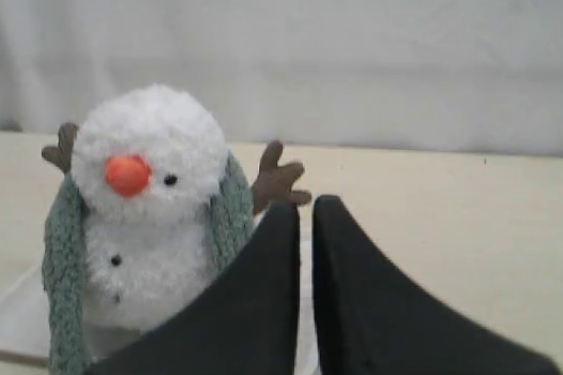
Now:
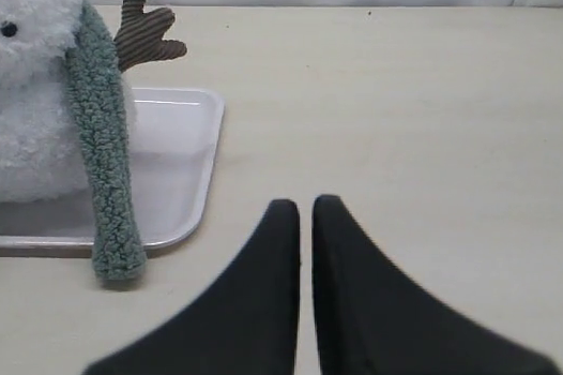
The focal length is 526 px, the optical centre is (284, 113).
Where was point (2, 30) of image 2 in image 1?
[165, 180]
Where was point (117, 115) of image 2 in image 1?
hidden
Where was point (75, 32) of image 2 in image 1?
[220, 182]
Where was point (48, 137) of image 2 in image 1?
[187, 274]
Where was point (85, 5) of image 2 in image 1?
[229, 157]
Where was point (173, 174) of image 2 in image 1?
hidden
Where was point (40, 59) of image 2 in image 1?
[190, 205]
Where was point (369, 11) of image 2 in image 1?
[484, 159]
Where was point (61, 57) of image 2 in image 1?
[207, 203]
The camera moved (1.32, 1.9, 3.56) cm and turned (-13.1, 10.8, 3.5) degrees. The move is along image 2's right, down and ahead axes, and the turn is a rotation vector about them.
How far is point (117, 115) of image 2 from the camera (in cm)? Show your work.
Same point in image 1: hidden, so can't triangulate
Depth by eye ≈ 33.3 cm
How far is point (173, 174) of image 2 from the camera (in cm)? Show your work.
Same point in image 1: hidden, so can't triangulate
Depth by eye ≈ 41.6 cm
